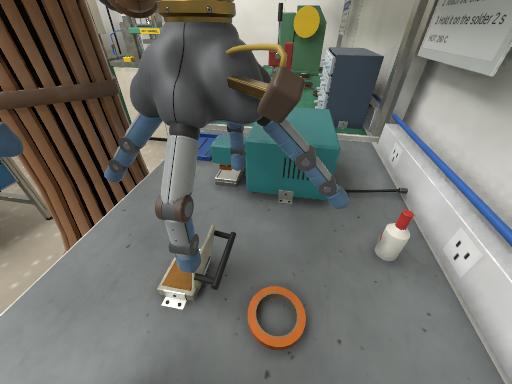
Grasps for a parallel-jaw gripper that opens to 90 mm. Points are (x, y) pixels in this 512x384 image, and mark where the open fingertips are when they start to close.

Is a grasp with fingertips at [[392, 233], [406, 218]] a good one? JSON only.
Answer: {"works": true}

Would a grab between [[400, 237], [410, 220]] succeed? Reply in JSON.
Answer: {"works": true}

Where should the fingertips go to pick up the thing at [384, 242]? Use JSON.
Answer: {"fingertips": [[389, 222], [411, 232]]}

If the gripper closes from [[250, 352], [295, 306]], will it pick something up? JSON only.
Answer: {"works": false, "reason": "finger_hits_object"}

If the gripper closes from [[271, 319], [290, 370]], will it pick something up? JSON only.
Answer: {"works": true}

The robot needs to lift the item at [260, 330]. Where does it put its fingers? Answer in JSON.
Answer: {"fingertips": [[286, 319], [312, 325]]}

